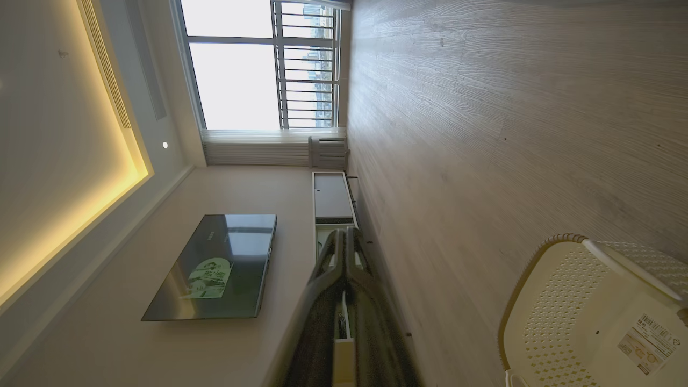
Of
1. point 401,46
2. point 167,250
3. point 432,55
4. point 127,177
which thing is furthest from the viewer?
point 127,177

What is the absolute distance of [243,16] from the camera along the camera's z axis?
331.4 centimetres

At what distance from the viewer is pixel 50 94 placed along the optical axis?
2.241 m

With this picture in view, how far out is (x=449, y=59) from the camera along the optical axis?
94.4 cm

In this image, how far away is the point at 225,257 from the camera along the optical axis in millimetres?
2257

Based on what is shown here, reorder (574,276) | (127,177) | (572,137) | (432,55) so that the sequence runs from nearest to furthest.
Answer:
1. (574,276)
2. (572,137)
3. (432,55)
4. (127,177)

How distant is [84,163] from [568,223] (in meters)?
3.517

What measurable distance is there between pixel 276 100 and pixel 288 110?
0.223m

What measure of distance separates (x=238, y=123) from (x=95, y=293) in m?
2.726

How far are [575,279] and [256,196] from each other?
3180mm

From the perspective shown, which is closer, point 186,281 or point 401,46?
point 401,46

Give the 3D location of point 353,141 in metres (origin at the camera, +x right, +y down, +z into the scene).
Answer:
(0.135, -0.636, 3.274)

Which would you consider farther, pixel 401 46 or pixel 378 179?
pixel 378 179

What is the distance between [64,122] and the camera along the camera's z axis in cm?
236.3

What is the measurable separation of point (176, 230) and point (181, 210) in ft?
1.206

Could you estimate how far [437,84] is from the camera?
41.19 inches

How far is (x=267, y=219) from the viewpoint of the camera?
106.29 inches

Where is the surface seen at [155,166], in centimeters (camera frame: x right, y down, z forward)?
(-236.0, -34.0, 330.2)

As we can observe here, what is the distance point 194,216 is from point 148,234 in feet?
1.455

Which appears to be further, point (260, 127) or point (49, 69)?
point (260, 127)

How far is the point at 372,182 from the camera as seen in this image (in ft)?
7.497

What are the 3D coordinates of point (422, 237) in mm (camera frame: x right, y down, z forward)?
(372, 207, 1249)

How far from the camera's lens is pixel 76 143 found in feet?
7.965
